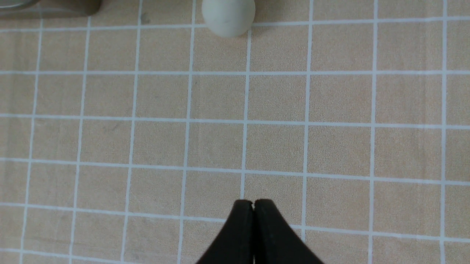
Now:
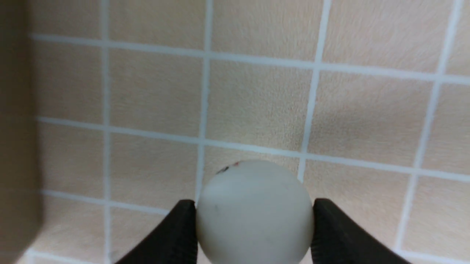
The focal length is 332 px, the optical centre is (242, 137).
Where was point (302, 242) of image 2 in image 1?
moved
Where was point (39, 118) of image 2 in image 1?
out of view
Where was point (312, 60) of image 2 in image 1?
out of view
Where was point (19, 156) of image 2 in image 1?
out of view
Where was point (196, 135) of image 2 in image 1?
out of view
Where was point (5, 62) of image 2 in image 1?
out of view
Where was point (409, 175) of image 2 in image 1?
out of view
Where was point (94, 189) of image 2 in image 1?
out of view
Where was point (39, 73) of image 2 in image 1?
out of view
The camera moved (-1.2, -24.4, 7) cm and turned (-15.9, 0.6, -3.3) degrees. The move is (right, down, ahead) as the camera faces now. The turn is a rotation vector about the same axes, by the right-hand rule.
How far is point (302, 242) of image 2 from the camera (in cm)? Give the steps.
Match in image 1: it moved, so can't triangulate
Estimated depth ≈ 9.8 cm
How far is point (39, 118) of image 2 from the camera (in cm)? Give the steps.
Match in image 1: out of view, so can't triangulate
Estimated depth ≈ 16.1 cm
